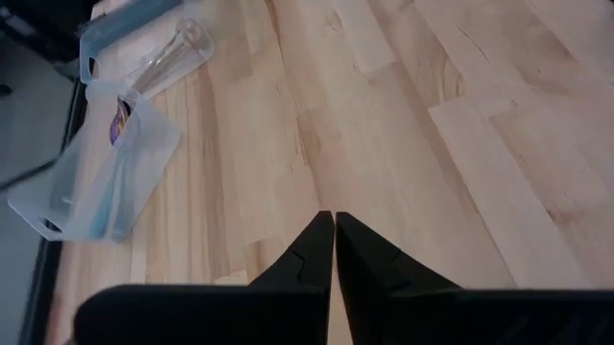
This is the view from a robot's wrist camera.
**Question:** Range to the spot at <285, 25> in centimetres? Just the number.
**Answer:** 46.4

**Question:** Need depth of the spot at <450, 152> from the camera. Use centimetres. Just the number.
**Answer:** 30.1

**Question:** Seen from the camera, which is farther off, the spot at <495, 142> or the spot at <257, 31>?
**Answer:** spot at <257, 31>

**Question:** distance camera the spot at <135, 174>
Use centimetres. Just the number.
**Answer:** 44.7

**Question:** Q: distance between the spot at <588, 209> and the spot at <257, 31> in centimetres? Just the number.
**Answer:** 46.0

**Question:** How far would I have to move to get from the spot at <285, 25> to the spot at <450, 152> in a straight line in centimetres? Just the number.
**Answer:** 31.3

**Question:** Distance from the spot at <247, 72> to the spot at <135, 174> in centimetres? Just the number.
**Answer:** 21.9

